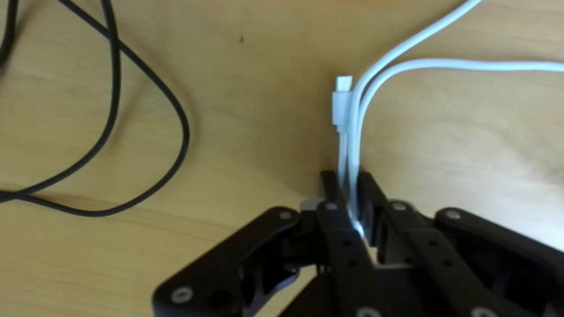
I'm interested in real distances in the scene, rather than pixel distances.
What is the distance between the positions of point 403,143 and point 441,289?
103mm

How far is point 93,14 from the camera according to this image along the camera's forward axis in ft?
0.501

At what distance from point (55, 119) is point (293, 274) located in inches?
5.77

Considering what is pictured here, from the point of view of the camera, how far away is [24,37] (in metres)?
0.157

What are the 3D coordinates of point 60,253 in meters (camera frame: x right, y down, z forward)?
(-0.135, 0.057, 0.195)

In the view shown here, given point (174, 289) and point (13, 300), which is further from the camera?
point (13, 300)

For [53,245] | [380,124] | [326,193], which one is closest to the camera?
[326,193]

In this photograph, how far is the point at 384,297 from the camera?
0.076 meters

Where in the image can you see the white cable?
(354, 128)

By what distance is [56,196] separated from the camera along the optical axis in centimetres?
18.4

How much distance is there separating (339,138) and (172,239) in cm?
11.4

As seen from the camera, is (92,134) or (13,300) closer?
(92,134)

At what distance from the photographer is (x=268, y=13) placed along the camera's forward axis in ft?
0.494

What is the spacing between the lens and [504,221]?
181 mm

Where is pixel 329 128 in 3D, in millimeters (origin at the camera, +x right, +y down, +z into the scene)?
(24, -16, 167)

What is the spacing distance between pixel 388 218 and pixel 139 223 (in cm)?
14.1

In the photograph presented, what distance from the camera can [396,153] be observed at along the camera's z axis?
171 mm

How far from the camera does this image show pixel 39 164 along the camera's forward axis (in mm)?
177
